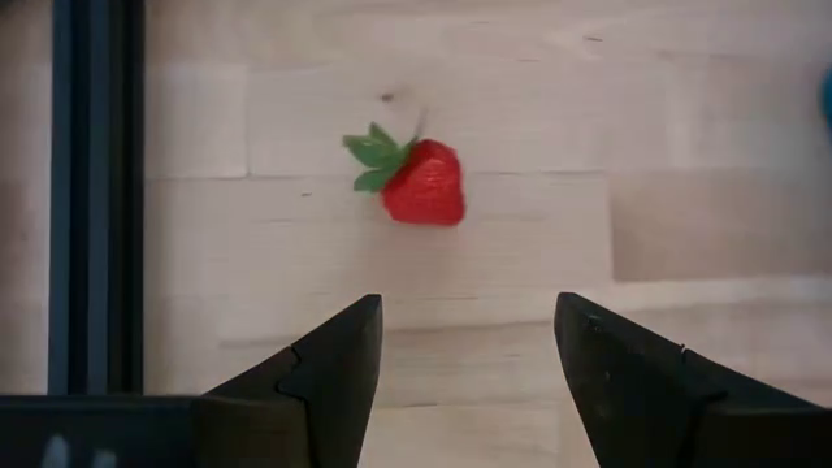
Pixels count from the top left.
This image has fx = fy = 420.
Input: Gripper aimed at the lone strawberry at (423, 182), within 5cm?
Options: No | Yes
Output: Yes
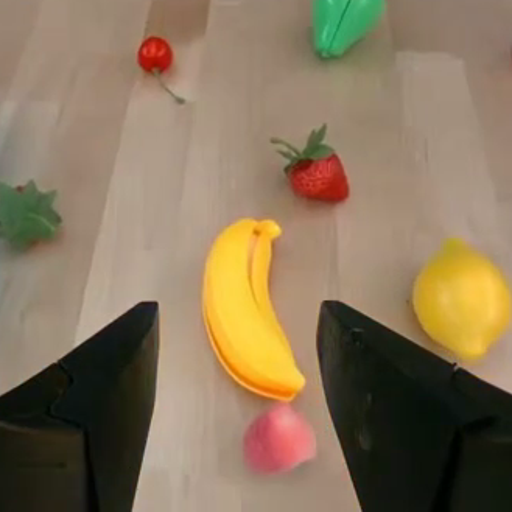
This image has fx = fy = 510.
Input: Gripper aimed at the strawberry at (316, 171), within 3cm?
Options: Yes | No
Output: No
